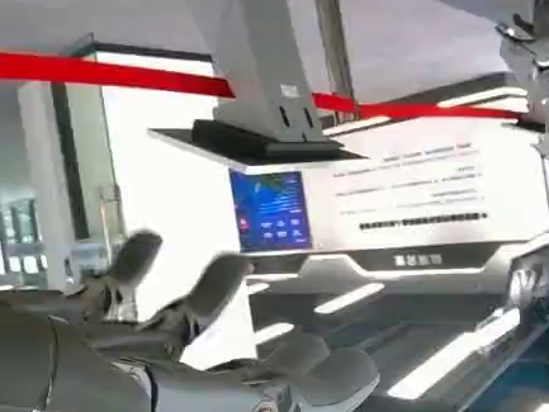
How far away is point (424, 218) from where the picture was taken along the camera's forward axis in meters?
7.985

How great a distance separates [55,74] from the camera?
978 mm

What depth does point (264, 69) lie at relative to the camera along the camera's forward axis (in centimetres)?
124.6

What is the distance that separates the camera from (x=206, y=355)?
11.864 ft

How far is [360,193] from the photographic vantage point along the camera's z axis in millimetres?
8455

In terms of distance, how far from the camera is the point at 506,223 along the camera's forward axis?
292.32 inches

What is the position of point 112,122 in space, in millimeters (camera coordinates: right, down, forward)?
(-963, -496, 3185)

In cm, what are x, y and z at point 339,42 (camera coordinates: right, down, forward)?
(20.4, -52.7, 178.7)

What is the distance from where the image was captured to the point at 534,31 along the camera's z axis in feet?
5.419

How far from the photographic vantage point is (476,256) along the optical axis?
25.153ft

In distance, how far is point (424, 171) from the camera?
7890mm

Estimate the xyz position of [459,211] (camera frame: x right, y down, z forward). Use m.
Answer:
(2.507, 0.070, 7.700)
